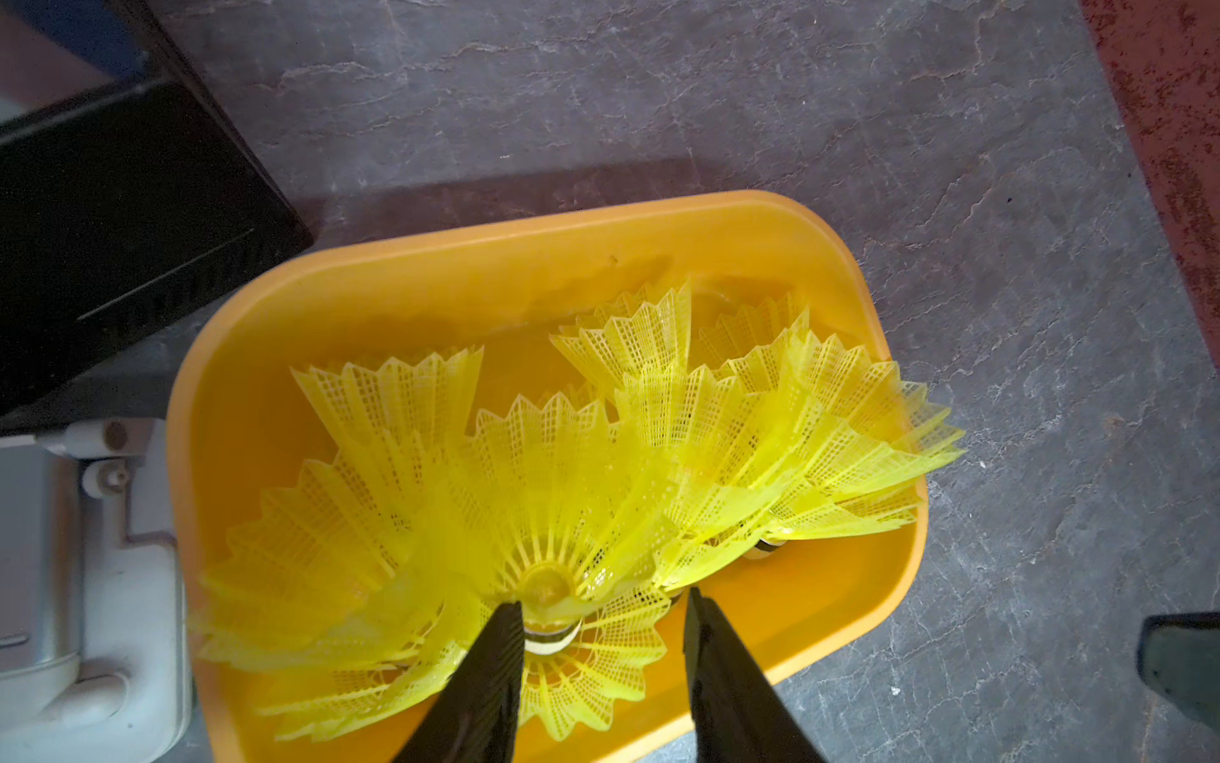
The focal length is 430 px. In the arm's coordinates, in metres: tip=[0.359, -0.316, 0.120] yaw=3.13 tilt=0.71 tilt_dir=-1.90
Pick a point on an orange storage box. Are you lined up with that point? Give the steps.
Orange storage box: at (429, 292)
Where the gripper would land, going straight down: (586, 597)
Gap right in the picture ≈ -0.050 m
Gap up in the picture ≈ 0.089 m
Picture right, in the arm's axes = (cos(yaw), sin(yaw)) = (cos(3.13), sin(3.13)) = (-1.000, 0.012)
Picture up, in the arm's axes = (-sin(yaw), cos(yaw)) = (-0.012, -1.000)
Move = gap right × picture right + gap up × picture up = -0.050 × (-1.000, 0.012) + 0.089 × (-0.012, -1.000) = (0.049, -0.090) m
Target = tip + move = (0.359, -0.316) + (0.049, -0.090) = (0.408, -0.406) m
Length of the move = √(0.049² + (-0.090)²) = 0.102 m
Lined up (within 0.02 m)? 0.102 ≥ 0.02, so no
